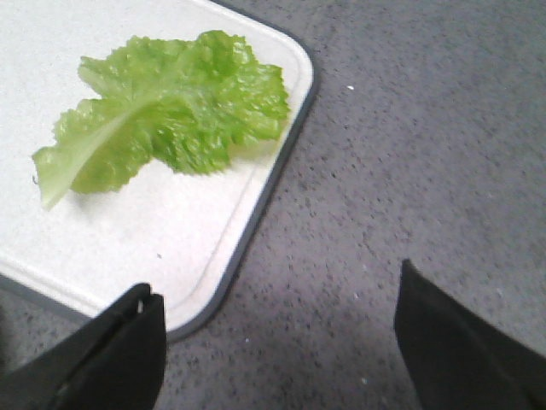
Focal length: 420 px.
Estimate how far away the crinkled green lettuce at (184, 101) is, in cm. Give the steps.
Real span ≈ 13.7 cm
Edges: (55, 130), (281, 80)
Apparent span = √((281 - 55)² + (130 - 80)²) = 231 px
Depth = focal length × real span / apparent span = 420 × 13.7 / 231 = 24.9 cm
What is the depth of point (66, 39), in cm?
28.8
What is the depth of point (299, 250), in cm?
25.6
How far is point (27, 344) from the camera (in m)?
0.208
